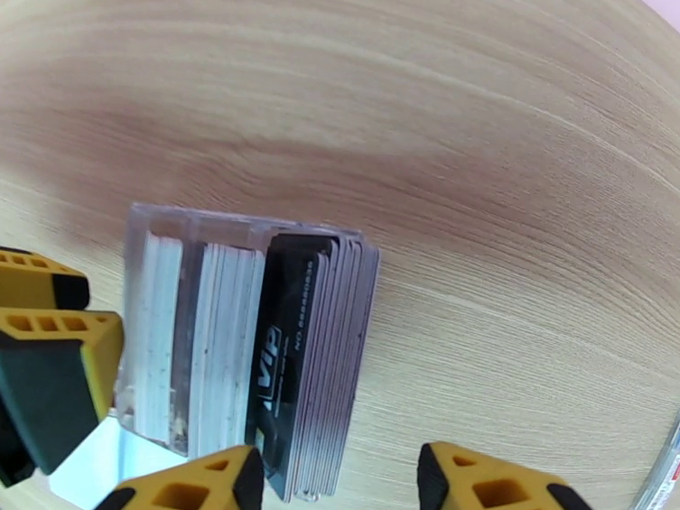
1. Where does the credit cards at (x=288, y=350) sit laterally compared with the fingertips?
Left by 16 mm.
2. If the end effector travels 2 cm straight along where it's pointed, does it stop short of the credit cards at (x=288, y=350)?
Yes.
